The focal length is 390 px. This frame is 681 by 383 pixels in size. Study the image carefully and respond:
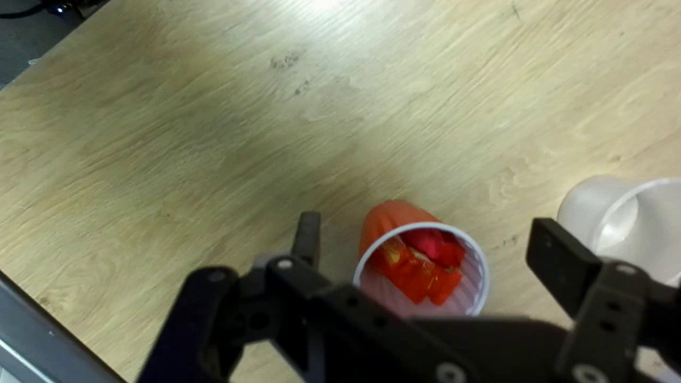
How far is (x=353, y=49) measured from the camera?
1.135 ft

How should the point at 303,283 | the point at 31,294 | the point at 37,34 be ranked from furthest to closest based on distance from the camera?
the point at 31,294 > the point at 37,34 > the point at 303,283

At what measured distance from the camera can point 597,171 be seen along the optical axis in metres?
0.392

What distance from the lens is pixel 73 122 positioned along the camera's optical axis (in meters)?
0.348

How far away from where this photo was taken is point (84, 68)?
1.104 feet

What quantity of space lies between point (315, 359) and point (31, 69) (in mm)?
380

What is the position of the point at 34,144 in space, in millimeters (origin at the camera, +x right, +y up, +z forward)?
(-279, 42, 352)

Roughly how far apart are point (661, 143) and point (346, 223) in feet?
1.059

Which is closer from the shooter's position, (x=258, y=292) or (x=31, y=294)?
(x=258, y=292)

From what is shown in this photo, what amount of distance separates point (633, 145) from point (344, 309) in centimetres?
42.0

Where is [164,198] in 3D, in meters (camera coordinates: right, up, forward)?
(-0.172, -0.007, 0.373)

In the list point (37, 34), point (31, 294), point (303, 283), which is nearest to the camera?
point (303, 283)

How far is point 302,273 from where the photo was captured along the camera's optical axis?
0.112 metres

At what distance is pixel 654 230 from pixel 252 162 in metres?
0.399

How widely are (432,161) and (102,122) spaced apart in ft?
1.002

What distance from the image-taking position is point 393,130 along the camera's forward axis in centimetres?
36.8

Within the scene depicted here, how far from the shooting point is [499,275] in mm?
416

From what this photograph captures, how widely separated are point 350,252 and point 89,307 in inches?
10.71

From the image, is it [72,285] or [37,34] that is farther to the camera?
[72,285]

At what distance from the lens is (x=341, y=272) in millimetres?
404

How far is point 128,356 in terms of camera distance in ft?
1.365

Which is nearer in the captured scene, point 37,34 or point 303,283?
point 303,283

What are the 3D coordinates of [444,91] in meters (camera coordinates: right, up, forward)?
(0.093, 0.092, 0.361)
